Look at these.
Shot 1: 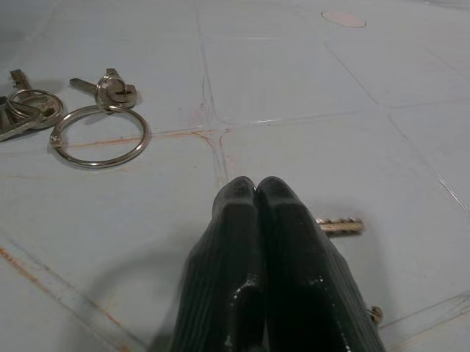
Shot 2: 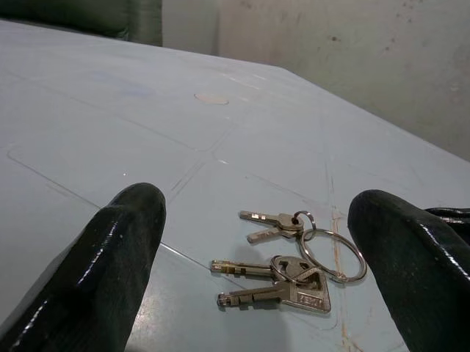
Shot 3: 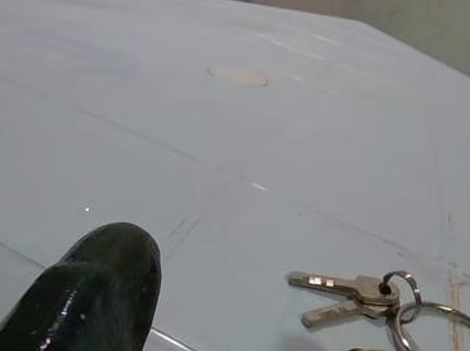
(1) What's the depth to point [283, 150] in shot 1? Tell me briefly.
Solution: The camera is 15.1 cm from point [283, 150] in shot 1.
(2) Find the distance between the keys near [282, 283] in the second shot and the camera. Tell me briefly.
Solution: 14.9 cm or so.
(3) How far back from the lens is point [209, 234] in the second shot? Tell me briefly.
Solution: I'd estimate 17.4 cm.
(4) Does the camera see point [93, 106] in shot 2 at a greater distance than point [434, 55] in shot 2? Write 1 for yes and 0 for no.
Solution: 0
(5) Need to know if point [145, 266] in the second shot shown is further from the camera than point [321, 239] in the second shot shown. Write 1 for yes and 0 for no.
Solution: 0
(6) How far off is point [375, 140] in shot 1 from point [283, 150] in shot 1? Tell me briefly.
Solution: roughly 5.7 cm
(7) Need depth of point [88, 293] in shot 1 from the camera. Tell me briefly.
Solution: Point [88, 293] in shot 1 sits about 9.3 cm away.
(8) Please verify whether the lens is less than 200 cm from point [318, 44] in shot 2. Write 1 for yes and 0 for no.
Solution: 1
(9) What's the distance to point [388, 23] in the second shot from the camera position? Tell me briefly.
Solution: Its depth is about 84.8 cm.
